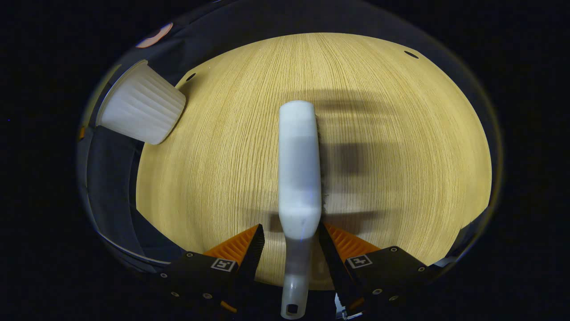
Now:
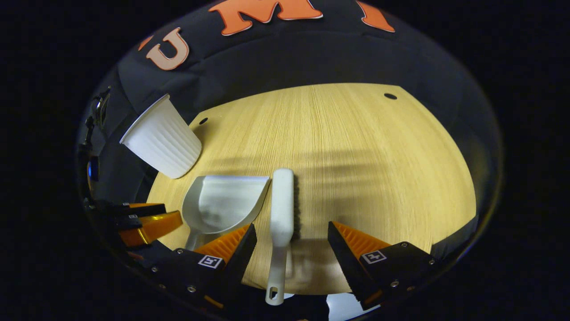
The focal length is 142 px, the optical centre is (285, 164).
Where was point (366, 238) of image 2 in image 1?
on the gripper
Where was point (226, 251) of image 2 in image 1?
on the gripper
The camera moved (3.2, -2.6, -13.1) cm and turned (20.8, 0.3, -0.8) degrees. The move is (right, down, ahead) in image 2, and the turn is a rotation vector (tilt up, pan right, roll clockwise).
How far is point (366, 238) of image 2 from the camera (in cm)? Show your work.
Match in image 1: it moves with the camera, so can't triangulate
Depth ≈ 8.9 cm
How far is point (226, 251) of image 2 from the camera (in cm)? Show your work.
Match in image 1: it moves with the camera, so can't triangulate
Depth ≈ 8.2 cm
